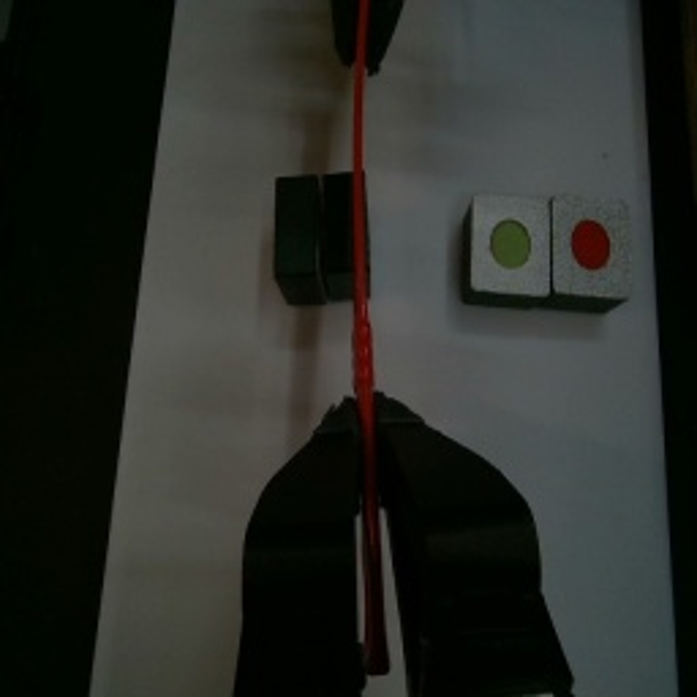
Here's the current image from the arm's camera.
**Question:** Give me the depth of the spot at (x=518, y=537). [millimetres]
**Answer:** 72 mm.

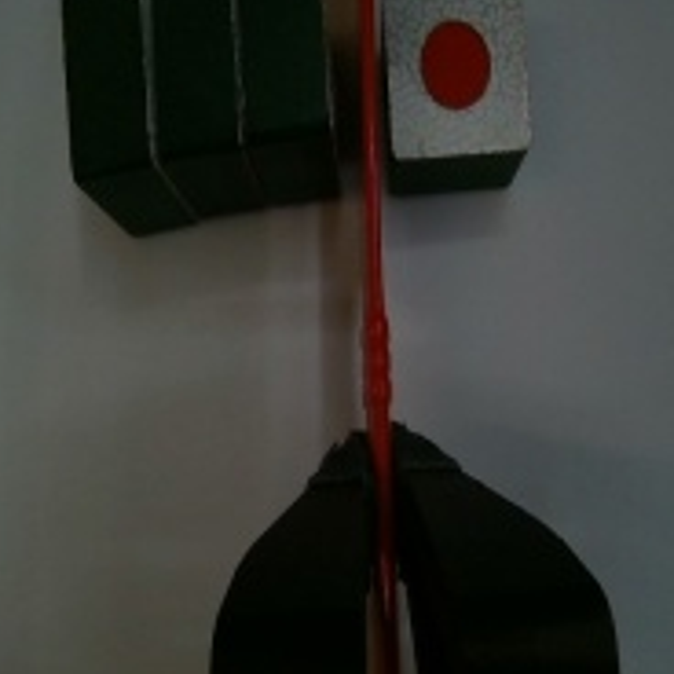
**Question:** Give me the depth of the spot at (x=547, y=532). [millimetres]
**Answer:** 86 mm.

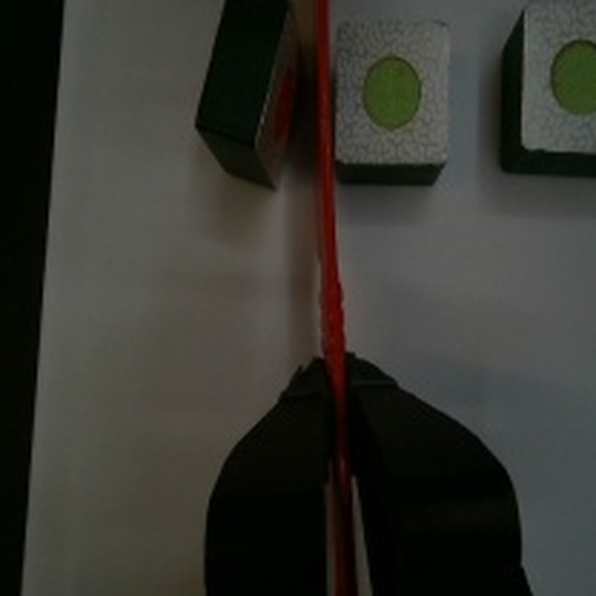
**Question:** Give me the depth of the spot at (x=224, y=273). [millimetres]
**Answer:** 172 mm.

